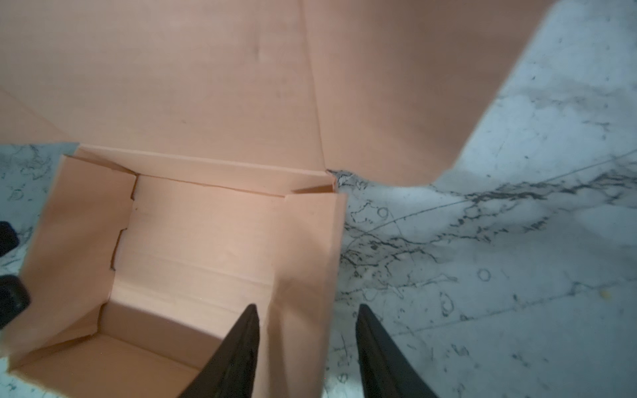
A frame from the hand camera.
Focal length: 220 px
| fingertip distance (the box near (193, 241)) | 9.3 centimetres |
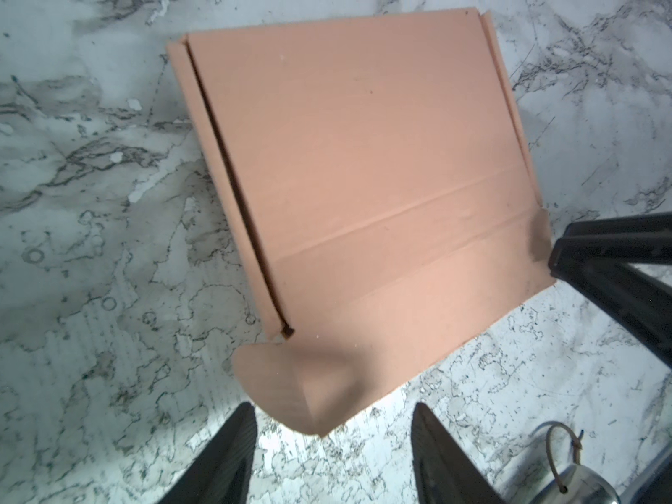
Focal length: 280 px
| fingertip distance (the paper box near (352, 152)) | 8.8 centimetres |
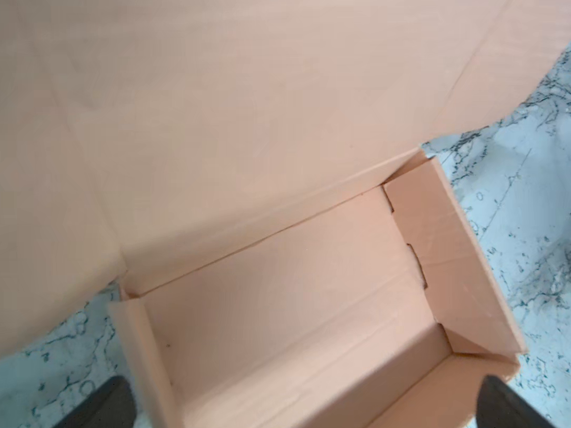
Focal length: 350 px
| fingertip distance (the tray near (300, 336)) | 7.6 centimetres |
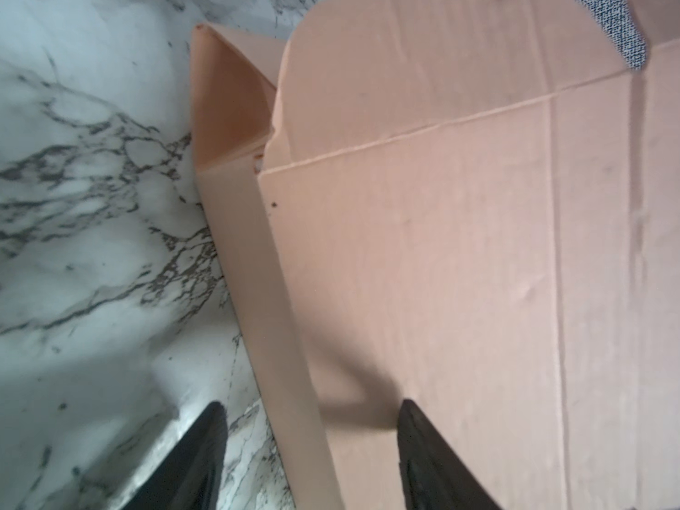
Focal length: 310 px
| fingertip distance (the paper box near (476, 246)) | 6.8 centimetres |
